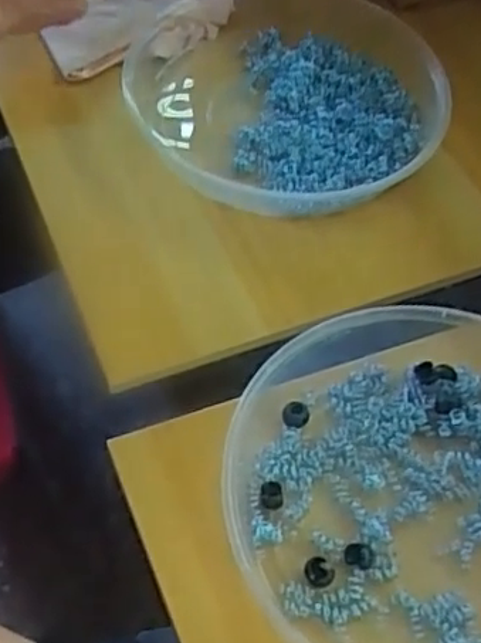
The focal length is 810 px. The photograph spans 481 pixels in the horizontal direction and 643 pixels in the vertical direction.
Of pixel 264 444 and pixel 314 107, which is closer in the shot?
pixel 264 444

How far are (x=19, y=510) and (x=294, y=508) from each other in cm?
61.3

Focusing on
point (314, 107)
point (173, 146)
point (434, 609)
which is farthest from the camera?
point (314, 107)

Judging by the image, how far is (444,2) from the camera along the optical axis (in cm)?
70.3

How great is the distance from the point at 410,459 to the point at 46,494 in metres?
0.621

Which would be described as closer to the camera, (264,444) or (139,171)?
(264,444)

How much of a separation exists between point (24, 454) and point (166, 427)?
56.3 cm

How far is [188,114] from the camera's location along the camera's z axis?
62.0 centimetres

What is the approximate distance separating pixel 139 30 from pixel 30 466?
559 millimetres

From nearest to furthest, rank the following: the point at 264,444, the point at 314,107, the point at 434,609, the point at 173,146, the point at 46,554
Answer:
the point at 434,609
the point at 264,444
the point at 173,146
the point at 314,107
the point at 46,554

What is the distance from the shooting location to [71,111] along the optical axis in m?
0.581

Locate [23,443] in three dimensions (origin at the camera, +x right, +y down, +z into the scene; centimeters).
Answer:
(-26.7, 15.0, 97.5)

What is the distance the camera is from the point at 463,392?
48.8 centimetres

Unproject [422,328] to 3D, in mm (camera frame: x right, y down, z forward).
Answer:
(109, 5, 497)

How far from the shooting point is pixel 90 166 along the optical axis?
1.884 feet

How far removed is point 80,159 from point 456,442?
1.042ft

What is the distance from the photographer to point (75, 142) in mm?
575

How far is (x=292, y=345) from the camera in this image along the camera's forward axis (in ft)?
1.528

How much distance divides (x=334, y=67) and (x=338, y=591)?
1.282ft

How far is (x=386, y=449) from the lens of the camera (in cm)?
46.8

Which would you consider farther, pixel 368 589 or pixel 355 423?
pixel 355 423

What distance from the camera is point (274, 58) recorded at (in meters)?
0.630

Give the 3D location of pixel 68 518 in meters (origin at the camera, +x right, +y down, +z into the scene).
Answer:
(-0.209, 0.240, 0.969)
